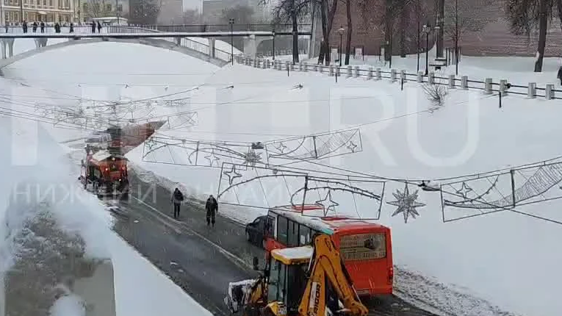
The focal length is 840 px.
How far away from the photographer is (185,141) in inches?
1098

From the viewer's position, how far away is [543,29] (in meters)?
38.4

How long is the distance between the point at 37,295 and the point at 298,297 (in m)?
11.8

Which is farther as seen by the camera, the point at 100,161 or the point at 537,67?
the point at 537,67

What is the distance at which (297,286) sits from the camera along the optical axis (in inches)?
543

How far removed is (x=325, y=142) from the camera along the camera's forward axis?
29.1m

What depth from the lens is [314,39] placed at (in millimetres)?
63119

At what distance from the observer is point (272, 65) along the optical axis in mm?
50535

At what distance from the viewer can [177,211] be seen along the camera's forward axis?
24.6 m

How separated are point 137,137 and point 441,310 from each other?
20468mm

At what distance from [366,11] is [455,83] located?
67.3 feet

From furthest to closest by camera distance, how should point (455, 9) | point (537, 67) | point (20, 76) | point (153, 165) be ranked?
point (20, 76) > point (455, 9) > point (537, 67) > point (153, 165)

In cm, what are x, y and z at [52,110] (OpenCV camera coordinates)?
(-939, -195, 3416)

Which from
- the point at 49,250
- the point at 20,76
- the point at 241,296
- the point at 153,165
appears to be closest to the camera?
the point at 49,250

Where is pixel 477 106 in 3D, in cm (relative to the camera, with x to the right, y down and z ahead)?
(666, -173, 2863)

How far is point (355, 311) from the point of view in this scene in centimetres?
1382

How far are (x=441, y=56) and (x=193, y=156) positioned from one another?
741 inches

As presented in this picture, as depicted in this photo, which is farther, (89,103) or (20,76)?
(20,76)

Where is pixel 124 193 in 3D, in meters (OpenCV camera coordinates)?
(-5.13, 1.17, 27.38)

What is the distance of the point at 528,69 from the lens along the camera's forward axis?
1677 inches

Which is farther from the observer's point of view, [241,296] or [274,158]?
[274,158]

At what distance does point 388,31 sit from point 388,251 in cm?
3463

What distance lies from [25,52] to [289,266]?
172 feet
